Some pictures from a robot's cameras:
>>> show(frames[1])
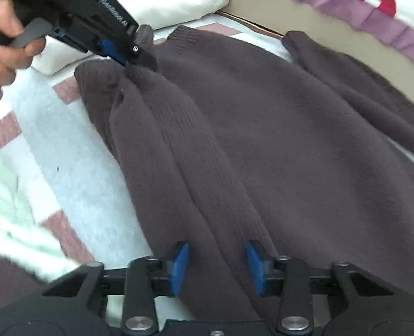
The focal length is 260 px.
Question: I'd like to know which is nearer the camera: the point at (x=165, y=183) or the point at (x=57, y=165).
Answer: the point at (x=165, y=183)

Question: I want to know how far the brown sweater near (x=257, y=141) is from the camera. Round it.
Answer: about 0.21 metres

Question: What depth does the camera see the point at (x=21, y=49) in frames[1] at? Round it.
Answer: about 0.16 metres

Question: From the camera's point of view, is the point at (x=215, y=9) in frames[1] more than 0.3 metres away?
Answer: yes

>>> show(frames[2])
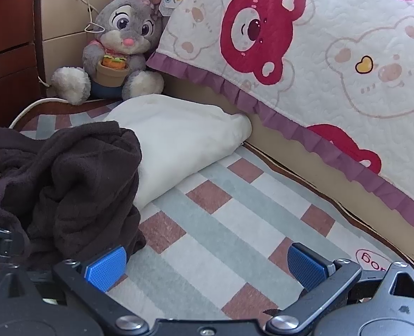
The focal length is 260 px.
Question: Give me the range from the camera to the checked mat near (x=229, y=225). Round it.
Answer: about 0.46 metres

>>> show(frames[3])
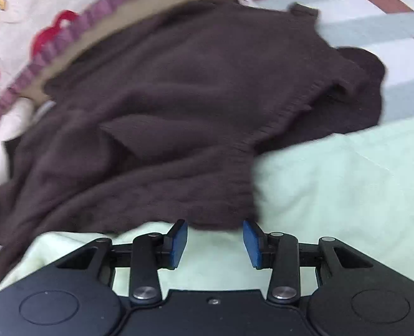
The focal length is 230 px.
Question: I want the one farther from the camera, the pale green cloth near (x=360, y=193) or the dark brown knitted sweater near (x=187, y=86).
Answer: the dark brown knitted sweater

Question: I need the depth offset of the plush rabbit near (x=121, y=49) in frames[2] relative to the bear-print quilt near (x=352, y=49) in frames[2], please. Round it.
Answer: about 0.22 metres

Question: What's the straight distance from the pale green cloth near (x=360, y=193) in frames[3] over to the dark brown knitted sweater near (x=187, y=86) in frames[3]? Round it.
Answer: about 0.20 metres

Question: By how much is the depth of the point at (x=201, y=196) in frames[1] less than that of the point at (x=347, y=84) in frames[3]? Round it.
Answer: 0.04 metres

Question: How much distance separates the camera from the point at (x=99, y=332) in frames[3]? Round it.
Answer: about 0.04 metres

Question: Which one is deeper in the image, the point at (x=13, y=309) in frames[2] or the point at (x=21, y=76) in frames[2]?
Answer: the point at (x=21, y=76) in frames[2]

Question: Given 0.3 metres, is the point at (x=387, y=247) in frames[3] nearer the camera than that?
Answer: yes

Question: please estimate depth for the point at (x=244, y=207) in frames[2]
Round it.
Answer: about 0.50 metres

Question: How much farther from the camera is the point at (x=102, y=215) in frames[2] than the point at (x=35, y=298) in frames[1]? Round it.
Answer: 0.31 metres

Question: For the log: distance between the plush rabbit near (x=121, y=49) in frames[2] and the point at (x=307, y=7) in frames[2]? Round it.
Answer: about 0.47 metres

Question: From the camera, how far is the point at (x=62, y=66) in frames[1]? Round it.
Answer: about 0.35 metres

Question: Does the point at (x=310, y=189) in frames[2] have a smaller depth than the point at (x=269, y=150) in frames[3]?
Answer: no

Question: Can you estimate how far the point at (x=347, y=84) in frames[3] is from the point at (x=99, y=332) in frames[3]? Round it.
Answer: about 0.25 metres

